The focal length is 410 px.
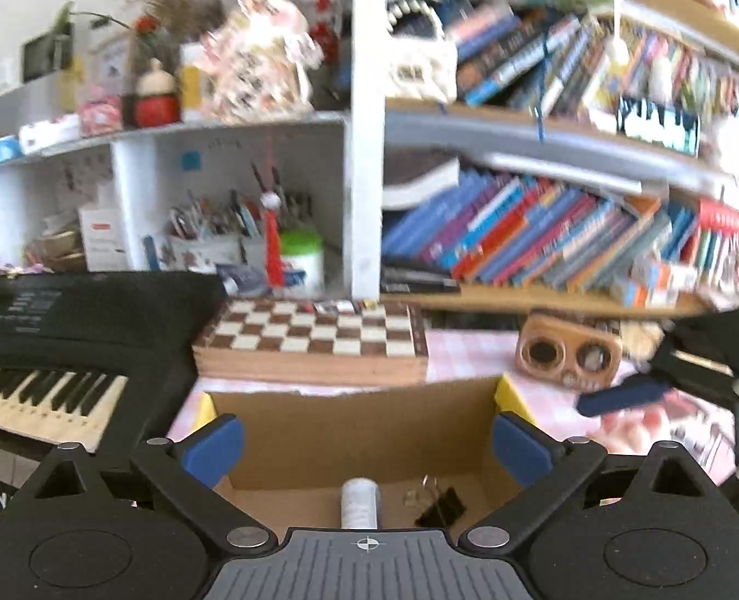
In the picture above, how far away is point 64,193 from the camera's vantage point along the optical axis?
2.626 ft

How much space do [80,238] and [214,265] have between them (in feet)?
1.119

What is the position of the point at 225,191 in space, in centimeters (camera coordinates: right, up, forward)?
(-29.9, 22.9, 80.2)

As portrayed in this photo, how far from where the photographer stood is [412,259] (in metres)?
0.660

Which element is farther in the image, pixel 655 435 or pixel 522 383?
pixel 522 383

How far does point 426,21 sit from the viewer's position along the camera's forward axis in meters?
0.468

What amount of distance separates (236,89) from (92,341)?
1.284ft

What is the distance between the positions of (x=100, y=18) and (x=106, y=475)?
104.3 cm

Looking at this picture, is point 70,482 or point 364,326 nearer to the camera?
point 70,482

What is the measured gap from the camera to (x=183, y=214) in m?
0.716

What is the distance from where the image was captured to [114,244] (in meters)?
0.656

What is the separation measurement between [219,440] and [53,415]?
1.429 feet

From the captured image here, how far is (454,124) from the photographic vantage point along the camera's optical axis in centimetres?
60.2

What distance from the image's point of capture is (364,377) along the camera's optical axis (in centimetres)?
47.8

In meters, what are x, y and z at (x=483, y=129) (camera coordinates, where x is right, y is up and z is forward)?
(0.184, 0.277, 0.608)

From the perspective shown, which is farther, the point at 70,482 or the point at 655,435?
the point at 655,435

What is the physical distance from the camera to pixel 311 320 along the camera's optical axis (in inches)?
21.26

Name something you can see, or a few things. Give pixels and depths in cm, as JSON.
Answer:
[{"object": "bottle", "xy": [360, 502], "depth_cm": 29.7}, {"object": "chessboard box", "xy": [314, 345], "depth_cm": 48.4}, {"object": "wooden speaker", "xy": [567, 359], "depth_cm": 47.0}, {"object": "black keyboard", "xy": [39, 345], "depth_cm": 45.5}]
